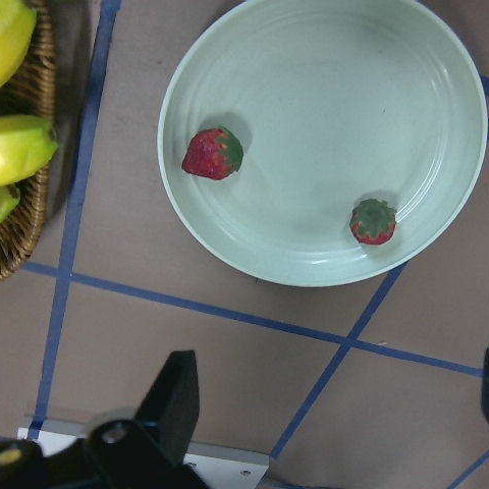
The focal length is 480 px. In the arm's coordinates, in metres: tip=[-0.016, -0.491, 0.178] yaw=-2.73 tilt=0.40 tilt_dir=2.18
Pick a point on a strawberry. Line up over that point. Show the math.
Strawberry: pixel (213, 155)
Where the gripper would land: (304, 151)
Offset right in the picture: about -0.054 m
Offset up in the picture: about 0.012 m
Picture right, in the arm's axes = (cos(yaw), sin(yaw)) = (cos(-2.73), sin(-2.73)) = (-0.916, -0.400)
Picture up, in the arm's axes = (-sin(yaw), cos(yaw)) = (0.400, -0.916)
Move = offset right * picture right + offset up * picture up = -0.054 * (-0.916, -0.400) + 0.012 * (0.400, -0.916) = (0.054, 0.011) m
New position = tip + move = (-0.016, -0.491) + (0.054, 0.011) = (0.038, -0.480) m
Length of the move = sqrt(0.054^2 + 0.011^2) = 0.055 m
Lined up before moving (within 0.02 m)? 0.055 >= 0.02, so no
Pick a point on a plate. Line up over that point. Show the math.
Plate: pixel (349, 99)
Where the gripper would land: (304, 151)
Offset right in the picture: about 0.028 m
Offset up in the picture: about 0.032 m
Picture right, in the arm's axes = (cos(yaw), sin(yaw)) = (cos(-2.73), sin(-2.73)) = (-0.916, -0.400)
Picture up, in the arm's axes = (-sin(yaw), cos(yaw)) = (0.400, -0.916)
Move = offset right * picture right + offset up * picture up = 0.028 * (-0.916, -0.400) + 0.032 * (0.400, -0.916) = (-0.013, -0.041) m
New position = tip + move = (-0.016, -0.491) + (-0.013, -0.041) = (-0.029, -0.532) m
Length of the move = sqrt((-0.013)^2 + (-0.041)^2) = 0.043 m
Lined up before moving (within 0.02 m)? 0.043 >= 0.02, so no
